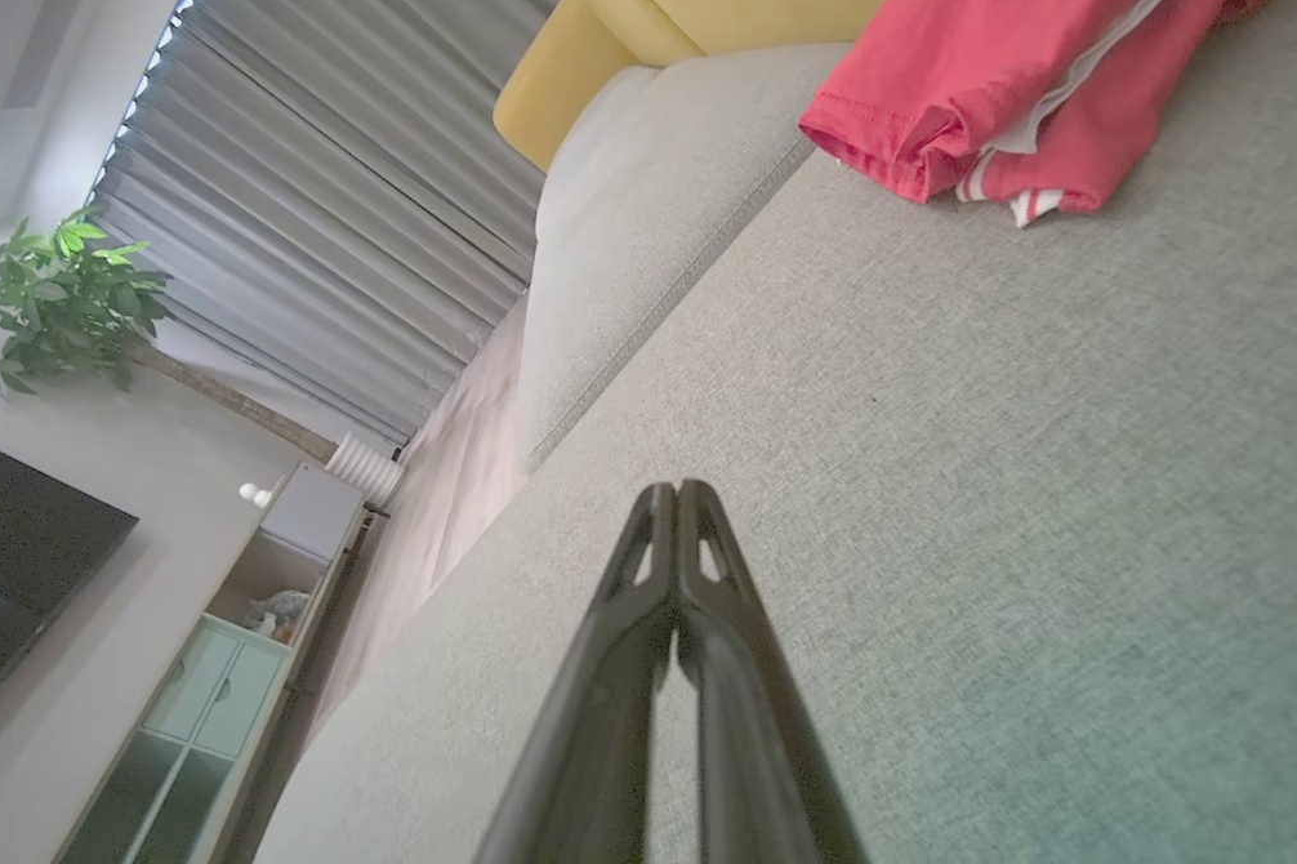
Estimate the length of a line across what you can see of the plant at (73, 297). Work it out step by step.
Actual span ≈ 75.6 cm
Edge pixels: (18, 391), (106, 244)
Apparent span = √((106 - 18)² + (391 - 244)²) = 171 px
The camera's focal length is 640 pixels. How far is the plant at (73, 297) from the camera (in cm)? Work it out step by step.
Depth = focal length · actual span / apparent span = 640 · 75.6 / 171 = 282.9 cm
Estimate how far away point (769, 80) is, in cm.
63.5
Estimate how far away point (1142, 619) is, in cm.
12.3
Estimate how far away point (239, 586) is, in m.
2.68
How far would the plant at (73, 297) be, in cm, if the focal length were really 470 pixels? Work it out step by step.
Depth = focal length · actual span / apparent span = 470 · 75.6 / 171 = 207.8 cm
